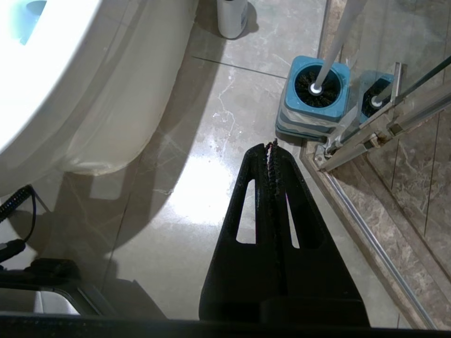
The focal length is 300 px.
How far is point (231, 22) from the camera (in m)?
0.650
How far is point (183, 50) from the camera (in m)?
0.685
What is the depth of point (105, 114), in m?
0.446
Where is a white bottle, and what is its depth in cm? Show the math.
Position in the image: (232, 29)
Edges: (217, 19), (247, 19)
Size in pixels = 247 − 217 = 30 px
Physical size ≈ 6.6 cm
Depth = focal length × physical size / size in pixels = 300 × 6.6 / 30 = 66.0 cm
